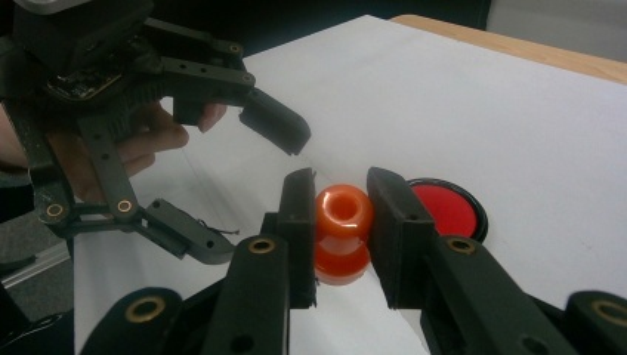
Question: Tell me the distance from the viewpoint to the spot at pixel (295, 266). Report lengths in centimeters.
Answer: About 7.5 centimeters.

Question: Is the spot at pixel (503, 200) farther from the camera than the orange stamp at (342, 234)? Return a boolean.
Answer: True

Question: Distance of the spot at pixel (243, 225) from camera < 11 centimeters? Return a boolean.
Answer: False

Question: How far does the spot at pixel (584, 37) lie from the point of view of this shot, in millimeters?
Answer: About 1308 millimeters.

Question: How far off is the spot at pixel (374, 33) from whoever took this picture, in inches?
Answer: About 19.6 inches.

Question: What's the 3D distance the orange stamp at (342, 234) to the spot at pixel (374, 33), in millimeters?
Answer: About 481 millimeters.

